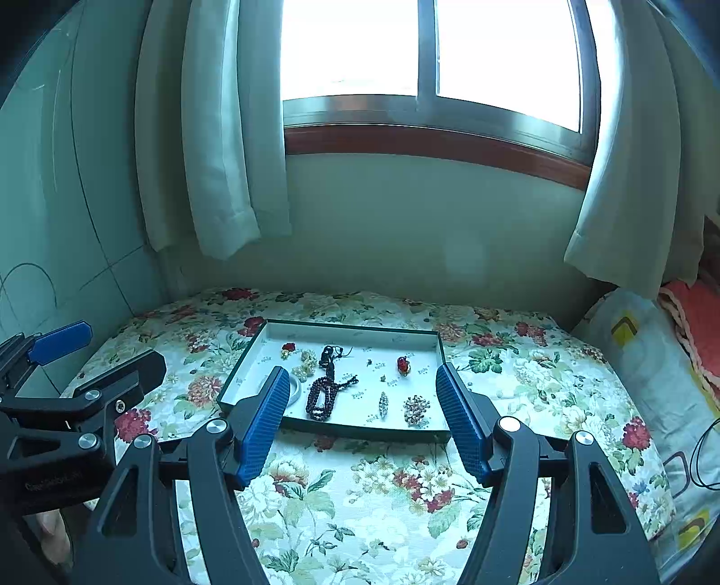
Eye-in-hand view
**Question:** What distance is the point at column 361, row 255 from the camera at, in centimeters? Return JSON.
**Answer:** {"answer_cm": 70.3}

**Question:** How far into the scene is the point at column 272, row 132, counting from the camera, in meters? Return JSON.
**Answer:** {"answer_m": 0.485}

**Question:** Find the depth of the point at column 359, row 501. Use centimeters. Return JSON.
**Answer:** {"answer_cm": 25.9}

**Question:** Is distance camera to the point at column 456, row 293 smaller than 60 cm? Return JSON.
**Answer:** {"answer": false}

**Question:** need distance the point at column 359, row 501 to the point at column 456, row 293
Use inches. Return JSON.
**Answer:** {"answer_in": 23.2}

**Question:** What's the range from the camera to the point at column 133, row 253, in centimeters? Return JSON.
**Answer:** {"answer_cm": 61.6}

